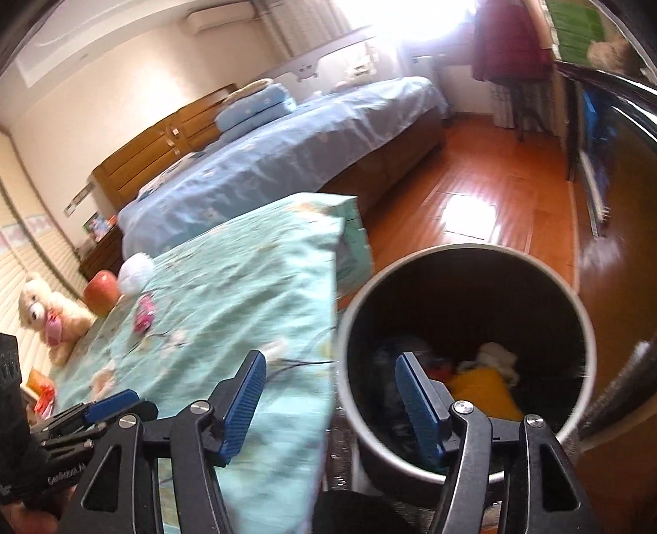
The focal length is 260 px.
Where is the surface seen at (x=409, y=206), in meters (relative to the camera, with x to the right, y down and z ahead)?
(0.367, -0.280, 1.145)

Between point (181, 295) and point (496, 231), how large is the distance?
1.01 meters

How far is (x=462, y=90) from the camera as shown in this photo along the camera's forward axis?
1755 mm

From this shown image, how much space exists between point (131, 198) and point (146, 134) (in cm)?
65.5

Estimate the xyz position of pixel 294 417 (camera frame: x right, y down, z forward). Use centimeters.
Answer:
(-2.1, 9.0, 14.0)

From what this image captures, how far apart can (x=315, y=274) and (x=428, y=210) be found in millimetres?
968

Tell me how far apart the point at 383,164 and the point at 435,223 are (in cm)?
34.8

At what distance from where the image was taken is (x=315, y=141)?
0.80 metres

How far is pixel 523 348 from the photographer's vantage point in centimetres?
21.6

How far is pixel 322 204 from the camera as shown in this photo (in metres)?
0.39

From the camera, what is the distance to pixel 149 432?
5.8 cm

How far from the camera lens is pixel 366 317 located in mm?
221

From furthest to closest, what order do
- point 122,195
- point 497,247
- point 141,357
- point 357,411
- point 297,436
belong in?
point 122,195
point 141,357
point 497,247
point 357,411
point 297,436

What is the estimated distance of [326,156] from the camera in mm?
838

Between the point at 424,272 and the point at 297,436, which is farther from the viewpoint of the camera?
the point at 424,272

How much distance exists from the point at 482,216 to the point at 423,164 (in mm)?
618

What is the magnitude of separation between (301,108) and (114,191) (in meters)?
1.80

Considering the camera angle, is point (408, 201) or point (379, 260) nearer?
point (379, 260)

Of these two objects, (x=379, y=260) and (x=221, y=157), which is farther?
(x=379, y=260)

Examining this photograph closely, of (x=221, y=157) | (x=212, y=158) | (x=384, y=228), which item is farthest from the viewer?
(x=212, y=158)

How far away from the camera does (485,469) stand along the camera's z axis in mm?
43

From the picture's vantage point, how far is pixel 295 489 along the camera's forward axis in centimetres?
10.4

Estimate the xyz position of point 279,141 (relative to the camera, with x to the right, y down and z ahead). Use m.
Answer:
(-0.151, -0.393, 0.746)
